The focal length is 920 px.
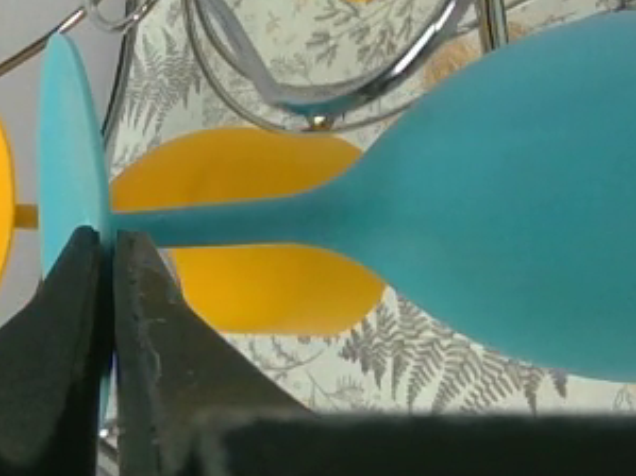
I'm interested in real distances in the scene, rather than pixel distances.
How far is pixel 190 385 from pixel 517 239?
0.089 meters

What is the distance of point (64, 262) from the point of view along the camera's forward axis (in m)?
0.124

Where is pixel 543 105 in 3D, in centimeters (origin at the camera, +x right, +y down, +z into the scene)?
(3.7, -2.3, 16.4)

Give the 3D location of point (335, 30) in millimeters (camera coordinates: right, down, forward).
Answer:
(10, -145, 650)

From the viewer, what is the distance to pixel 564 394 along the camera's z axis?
1.655 feet

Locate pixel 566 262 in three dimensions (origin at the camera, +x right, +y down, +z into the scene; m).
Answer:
(0.039, 0.003, 0.164)

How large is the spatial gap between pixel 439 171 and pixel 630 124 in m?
0.031

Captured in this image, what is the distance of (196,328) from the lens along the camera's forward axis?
0.103 meters

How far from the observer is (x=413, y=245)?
0.167 m

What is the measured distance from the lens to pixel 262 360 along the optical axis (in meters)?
0.670

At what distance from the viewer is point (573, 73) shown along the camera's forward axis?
0.547 feet

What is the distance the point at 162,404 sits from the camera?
81 mm

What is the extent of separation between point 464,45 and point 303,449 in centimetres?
55.4

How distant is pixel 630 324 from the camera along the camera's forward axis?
0.170 m

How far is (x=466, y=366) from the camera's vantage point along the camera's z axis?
0.549 metres

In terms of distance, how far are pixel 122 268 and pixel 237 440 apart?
0.299 feet

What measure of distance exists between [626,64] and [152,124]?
67.8cm

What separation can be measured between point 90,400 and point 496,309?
101mm
